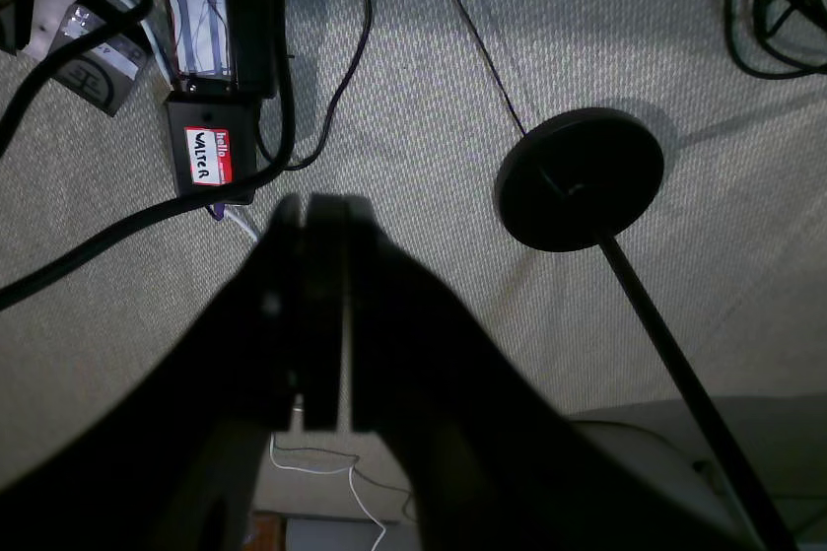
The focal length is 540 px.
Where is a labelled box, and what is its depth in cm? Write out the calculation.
Location: (209, 157)
Opposite edges: (171, 143), (254, 143)
Span in the image = 254 - 171 = 83 px
Real span ~ 8.6 cm
Distance = focal length * real span / span in the image = 540 * 8.6 / 83 = 56.0 cm
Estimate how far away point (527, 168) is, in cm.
63.4
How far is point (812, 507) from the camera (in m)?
1.246
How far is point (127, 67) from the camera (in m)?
0.527
